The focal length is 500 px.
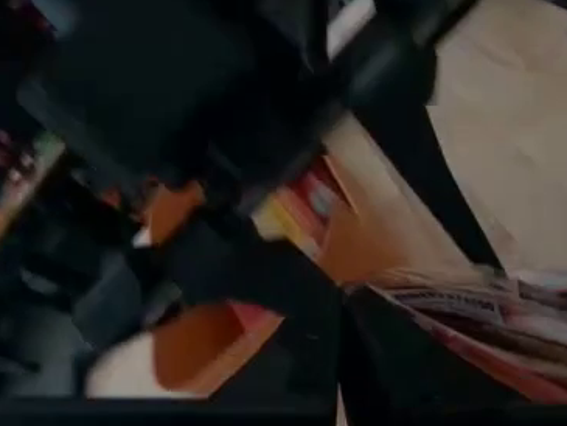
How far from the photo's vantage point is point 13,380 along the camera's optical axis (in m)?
3.40

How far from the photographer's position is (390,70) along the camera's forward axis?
0.16 m

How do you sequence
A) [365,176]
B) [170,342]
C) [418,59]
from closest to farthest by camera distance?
1. [418,59]
2. [170,342]
3. [365,176]

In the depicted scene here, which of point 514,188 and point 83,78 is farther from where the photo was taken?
point 514,188

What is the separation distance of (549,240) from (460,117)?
160mm

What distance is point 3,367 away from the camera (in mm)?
3192

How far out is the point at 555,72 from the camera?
0.39 m

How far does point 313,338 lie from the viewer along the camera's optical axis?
2.93 inches

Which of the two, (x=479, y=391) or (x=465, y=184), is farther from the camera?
(x=465, y=184)

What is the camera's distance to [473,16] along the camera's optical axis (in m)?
0.50

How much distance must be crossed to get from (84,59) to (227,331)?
352 mm

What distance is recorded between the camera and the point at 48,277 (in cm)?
280.4

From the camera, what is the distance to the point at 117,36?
122 mm

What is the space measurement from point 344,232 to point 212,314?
17.9cm

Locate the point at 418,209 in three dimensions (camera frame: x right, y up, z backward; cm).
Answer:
(11.5, 0.3, -42.4)

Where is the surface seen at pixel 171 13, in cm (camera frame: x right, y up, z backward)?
(-2.7, 4.8, -12.2)

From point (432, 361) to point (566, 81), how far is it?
0.39m

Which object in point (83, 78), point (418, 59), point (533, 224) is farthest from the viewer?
point (533, 224)

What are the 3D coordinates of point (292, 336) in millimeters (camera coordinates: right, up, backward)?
(1, -18, -75)

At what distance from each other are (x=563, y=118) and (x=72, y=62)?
0.35 meters

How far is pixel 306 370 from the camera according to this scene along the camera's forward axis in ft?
0.21

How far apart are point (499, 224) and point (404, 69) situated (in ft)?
0.78

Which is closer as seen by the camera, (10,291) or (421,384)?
(421,384)
